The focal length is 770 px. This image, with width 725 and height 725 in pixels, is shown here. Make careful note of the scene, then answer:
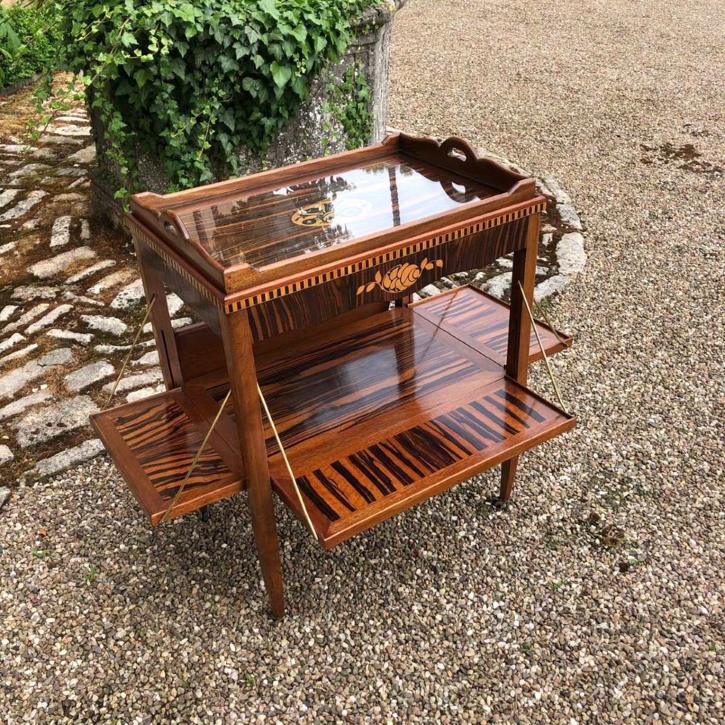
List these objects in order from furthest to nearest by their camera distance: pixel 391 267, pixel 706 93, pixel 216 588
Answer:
pixel 706 93
pixel 216 588
pixel 391 267

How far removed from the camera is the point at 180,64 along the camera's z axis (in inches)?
149

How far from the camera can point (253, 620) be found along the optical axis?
8.01 feet

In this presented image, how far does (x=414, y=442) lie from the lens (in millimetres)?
2395

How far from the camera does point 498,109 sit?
22.6 feet

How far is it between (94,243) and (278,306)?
3024mm

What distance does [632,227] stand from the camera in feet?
16.3

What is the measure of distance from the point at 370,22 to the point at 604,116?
323cm

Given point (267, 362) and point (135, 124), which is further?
point (135, 124)

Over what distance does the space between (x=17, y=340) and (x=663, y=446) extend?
3042 mm

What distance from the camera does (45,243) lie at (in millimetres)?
4605

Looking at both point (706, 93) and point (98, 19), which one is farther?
point (706, 93)

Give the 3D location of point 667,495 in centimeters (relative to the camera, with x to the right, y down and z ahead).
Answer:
(116, 51, 293)

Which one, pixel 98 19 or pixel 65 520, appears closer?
pixel 65 520

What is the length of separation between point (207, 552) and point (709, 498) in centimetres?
188

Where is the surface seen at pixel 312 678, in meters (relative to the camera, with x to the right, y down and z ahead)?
(-0.15, 0.93, 2.27)

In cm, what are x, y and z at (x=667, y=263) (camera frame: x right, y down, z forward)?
(182, -59, 458)

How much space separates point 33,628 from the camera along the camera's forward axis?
242cm

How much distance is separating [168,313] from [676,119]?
5.73 metres

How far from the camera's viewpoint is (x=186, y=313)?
4.03 m

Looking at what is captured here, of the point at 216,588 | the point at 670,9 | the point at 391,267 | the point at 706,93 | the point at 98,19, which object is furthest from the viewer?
the point at 670,9

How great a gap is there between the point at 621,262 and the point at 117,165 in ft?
9.99

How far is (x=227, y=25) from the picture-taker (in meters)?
3.78
